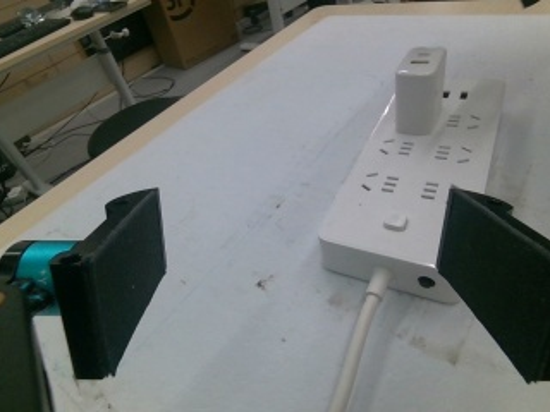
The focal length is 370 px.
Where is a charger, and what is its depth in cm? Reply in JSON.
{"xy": [420, 91], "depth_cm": 26.9}
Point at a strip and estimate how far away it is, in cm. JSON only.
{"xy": [420, 187], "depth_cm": 24.4}
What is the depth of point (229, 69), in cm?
60.9
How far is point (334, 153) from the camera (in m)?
0.35
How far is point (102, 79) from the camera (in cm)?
209.0
